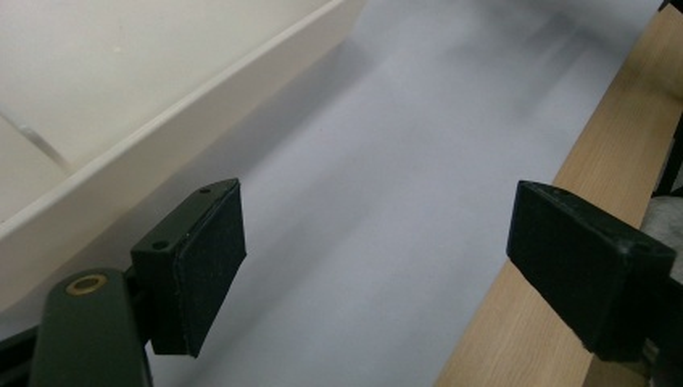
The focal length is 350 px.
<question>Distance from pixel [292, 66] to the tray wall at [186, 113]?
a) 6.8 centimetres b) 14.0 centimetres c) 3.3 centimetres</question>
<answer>a)</answer>
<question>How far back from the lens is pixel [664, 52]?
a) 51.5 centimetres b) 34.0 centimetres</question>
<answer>b)</answer>
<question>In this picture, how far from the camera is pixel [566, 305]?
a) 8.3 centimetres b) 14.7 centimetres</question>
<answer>a)</answer>
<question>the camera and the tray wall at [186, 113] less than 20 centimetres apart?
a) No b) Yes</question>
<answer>b)</answer>
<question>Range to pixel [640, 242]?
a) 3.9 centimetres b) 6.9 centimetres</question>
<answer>b)</answer>
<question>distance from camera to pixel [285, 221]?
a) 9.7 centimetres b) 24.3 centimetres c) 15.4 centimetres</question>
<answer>c)</answer>
